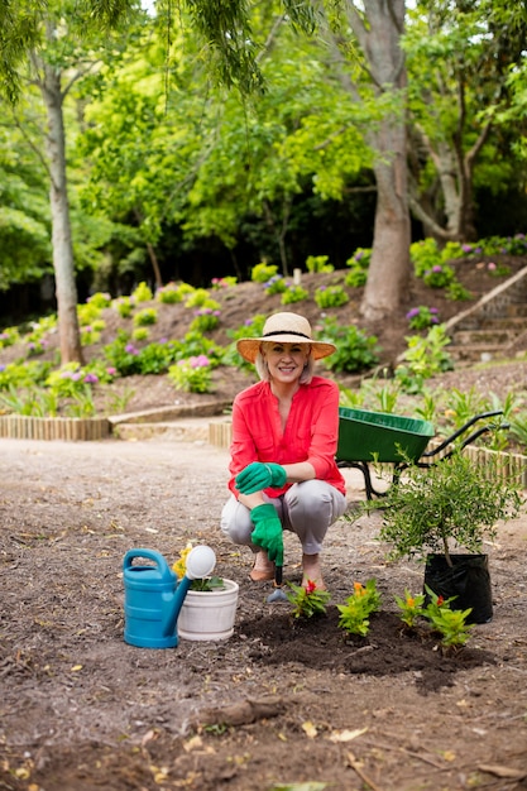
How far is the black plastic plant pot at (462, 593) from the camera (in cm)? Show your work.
Edge pixels: (470, 553), (470, 624)
Physical span: about 27.6 cm
Span in pixels = 624 - 553 = 71 px
Focal length: about 910 px
Depth = focal length * physical span / span in pixels = 910 * 27.6 / 71 = 353.7 cm
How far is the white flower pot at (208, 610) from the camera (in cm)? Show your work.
Edge pixels: (223, 578), (223, 640)
Physical span: about 21.9 cm
Span in pixels = 640 - 578 = 62 px
Depth = focal length * physical span / span in pixels = 910 * 21.9 / 62 = 321.4 cm
